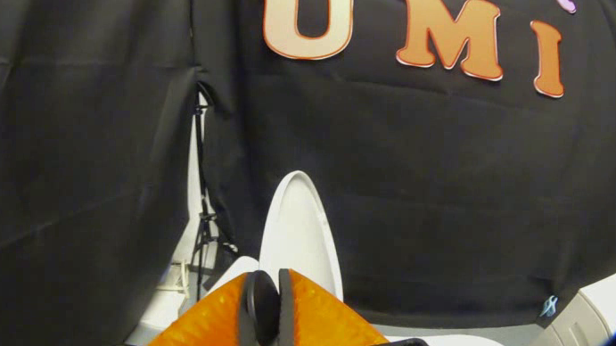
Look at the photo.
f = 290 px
Compared with the black booth wall at [45, 137], is point [459, 156] closer to the camera? Reply YES or NO. If something is missing from the image, reply "missing".
Answer:
NO
Give me the range from the camera to point [236, 209]. I need it in centimetres.
Answer:
123.8
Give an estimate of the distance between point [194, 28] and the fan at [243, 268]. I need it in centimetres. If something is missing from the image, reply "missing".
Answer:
missing
